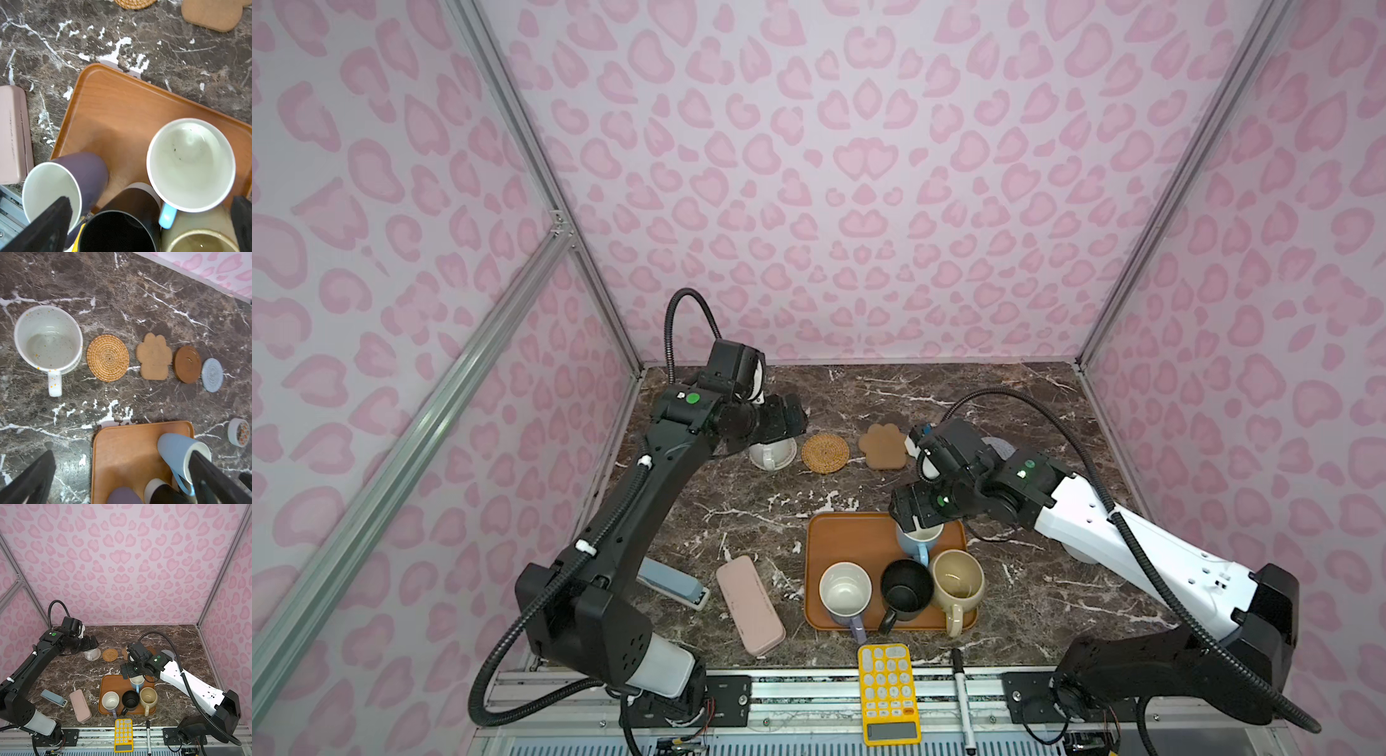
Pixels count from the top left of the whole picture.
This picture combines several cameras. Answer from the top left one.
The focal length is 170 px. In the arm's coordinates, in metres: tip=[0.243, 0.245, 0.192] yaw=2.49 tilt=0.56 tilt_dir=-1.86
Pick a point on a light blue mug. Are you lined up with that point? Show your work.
Light blue mug: at (191, 163)
Spot straight below the gripper: (172, 148)
Error right in the image ≈ 0.026 m
Error up in the image ≈ -0.019 m
Image right, in the arm's axes = (cos(yaw), sin(yaw)) = (cos(2.49), sin(2.49)) = (-0.795, 0.606)
Image up, in the arm's axes = (-sin(yaw), cos(yaw)) = (-0.606, -0.795)
Move = error right × image right + error up × image up = 0.026 × (-0.795, 0.606) + (-0.019) × (-0.606, -0.795) = (-0.009, 0.031) m
Target = tip + move = (0.243, 0.245) + (-0.009, 0.031) = (0.234, 0.276) m
Distance to move = √((-0.009)² + 0.031²) = 0.032 m
Lined up (within 0.02 m)? 0.032 ≥ 0.02, so no
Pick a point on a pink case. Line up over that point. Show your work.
Pink case: at (8, 134)
Spot straight below the gripper: (172, 148)
Error right in the image ≈ -0.284 m
Error up in the image ≈ 0.019 m
Image right, in the arm's axes = (cos(yaw), sin(yaw)) = (cos(2.49), sin(2.49)) = (-0.795, 0.606)
Image up, in the arm's axes = (-sin(yaw), cos(yaw)) = (-0.606, -0.795)
Move = error right × image right + error up × image up = -0.284 × (-0.795, 0.606) + 0.019 × (-0.606, -0.795) = (0.214, -0.187) m
Target = tip + move = (0.243, 0.245) + (0.214, -0.187) = (0.457, 0.058) m
Distance to move = √(0.214² + (-0.187)²) = 0.284 m
Lined up before the move (within 0.02 m)? 0.284 ≥ 0.02, so no
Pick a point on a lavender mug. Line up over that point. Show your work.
Lavender mug: at (79, 174)
Spot straight below the gripper: (172, 148)
Error right in the image ≈ -0.114 m
Error up in the image ≈ -0.022 m
Image right, in the arm's axes = (cos(yaw), sin(yaw)) = (cos(2.49), sin(2.49)) = (-0.795, 0.606)
Image up, in the arm's axes = (-sin(yaw), cos(yaw)) = (-0.606, -0.795)
Move = error right × image right + error up × image up = -0.114 × (-0.795, 0.606) + (-0.022) × (-0.606, -0.795) = (0.104, -0.052) m
Target = tip + move = (0.243, 0.245) + (0.104, -0.052) = (0.347, 0.193) m
Distance to move = √(0.104² + (-0.052)²) = 0.116 m
Lined up before the move (within 0.02 m)? 0.116 ≥ 0.02, so no
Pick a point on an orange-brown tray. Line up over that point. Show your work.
Orange-brown tray: at (118, 102)
Spot straight below the gripper: (172, 148)
Error right in the image ≈ -0.091 m
Error up in the image ≈ 0.069 m
Image right, in the arm's axes = (cos(yaw), sin(yaw)) = (cos(2.49), sin(2.49)) = (-0.795, 0.606)
Image up, in the arm's axes = (-sin(yaw), cos(yaw)) = (-0.606, -0.795)
Move = error right × image right + error up × image up = -0.091 × (-0.795, 0.606) + 0.069 × (-0.606, -0.795) = (0.031, -0.110) m
Target = tip + move = (0.243, 0.245) + (0.031, -0.110) = (0.274, 0.135) m
Distance to move = √(0.031² + (-0.110)²) = 0.114 m
Lined up before the move (within 0.02 m)? 0.114 ≥ 0.02, so no
